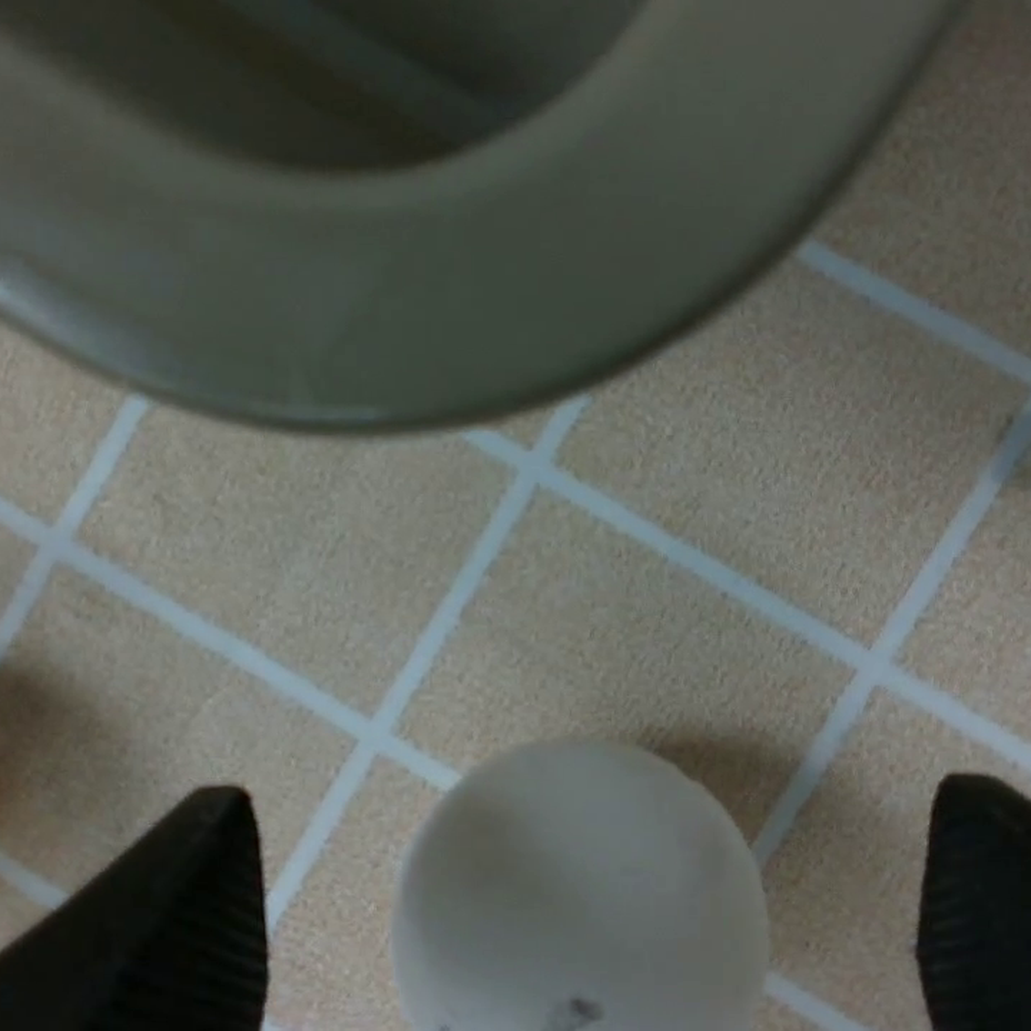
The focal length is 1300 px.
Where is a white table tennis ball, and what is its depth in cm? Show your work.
Position in the image: (577, 921)
Edge pixels: (400, 886), (761, 886)
Span in pixels = 761 - 400 = 361 px
Actual span ≈ 3.7 cm
Distance = focal length * actual span / span in pixels = 1300 * 3.7 / 361 = 13.3 cm
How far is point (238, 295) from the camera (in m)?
0.071
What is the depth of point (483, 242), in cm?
7.0
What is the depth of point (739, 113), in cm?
6.8
